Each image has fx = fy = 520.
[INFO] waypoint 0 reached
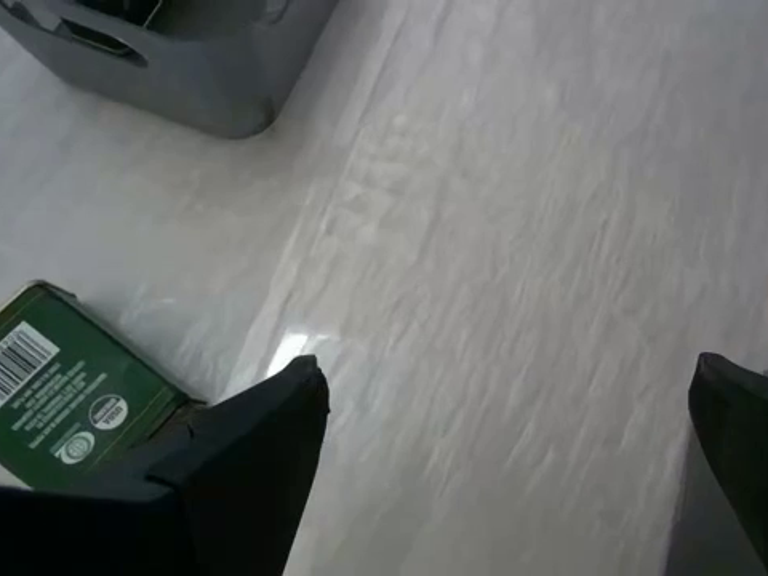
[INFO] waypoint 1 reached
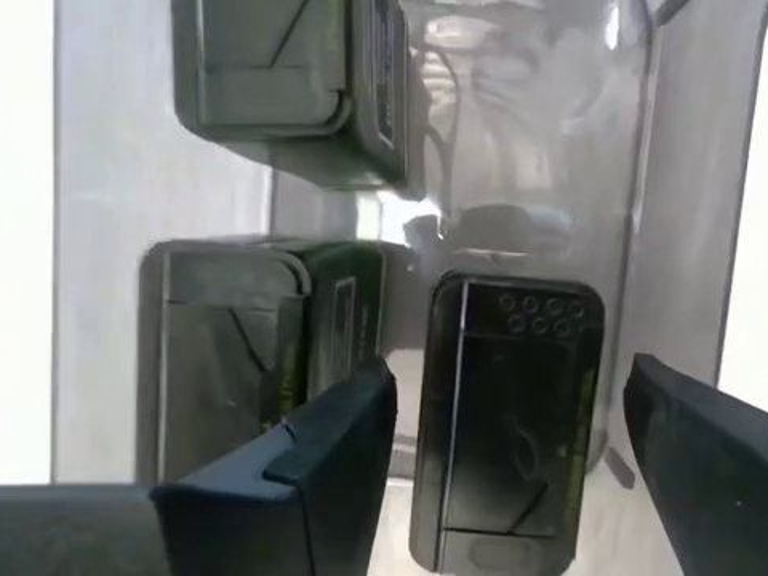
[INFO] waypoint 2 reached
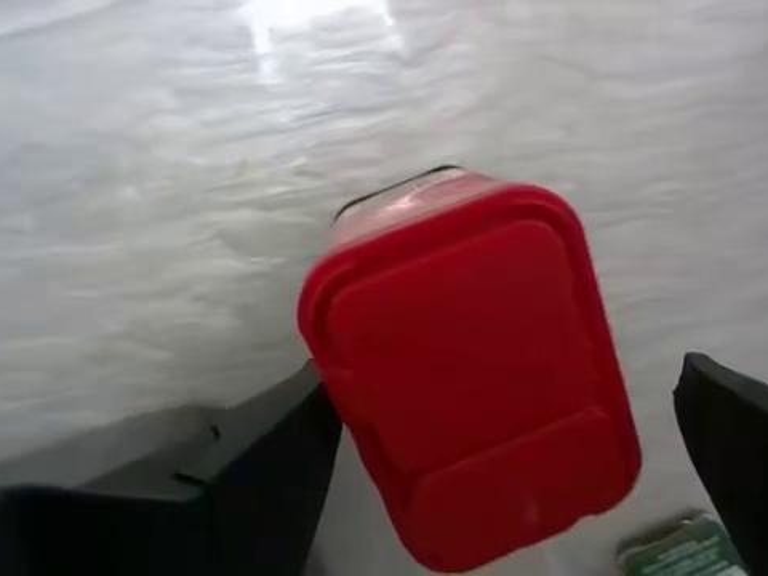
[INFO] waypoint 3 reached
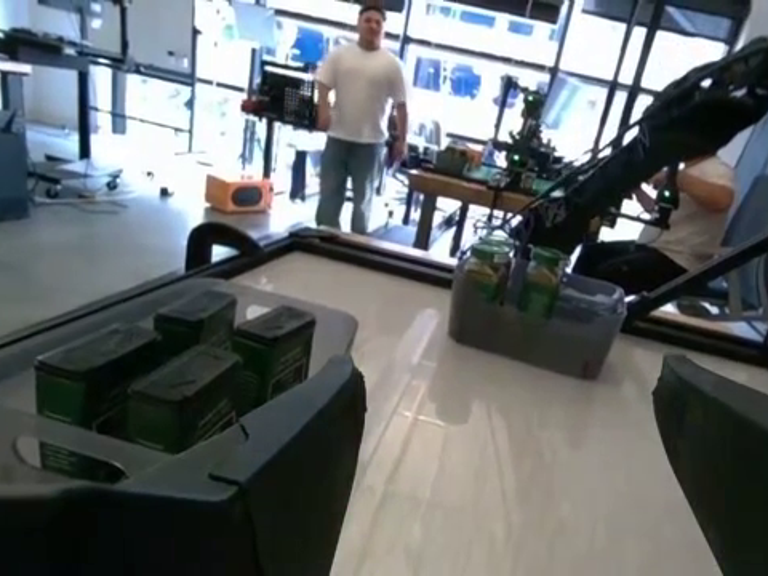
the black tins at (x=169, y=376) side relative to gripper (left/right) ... left
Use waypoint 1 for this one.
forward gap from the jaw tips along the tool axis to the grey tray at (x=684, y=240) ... 7 centimeters
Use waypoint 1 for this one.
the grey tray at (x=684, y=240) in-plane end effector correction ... right by 6 centimeters; up by 1 centimeter
